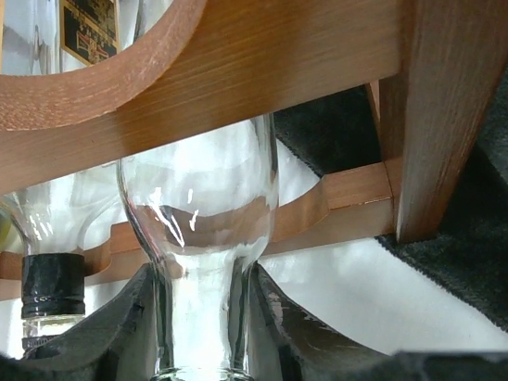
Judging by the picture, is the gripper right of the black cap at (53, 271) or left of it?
right
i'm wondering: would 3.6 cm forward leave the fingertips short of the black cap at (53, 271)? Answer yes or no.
no
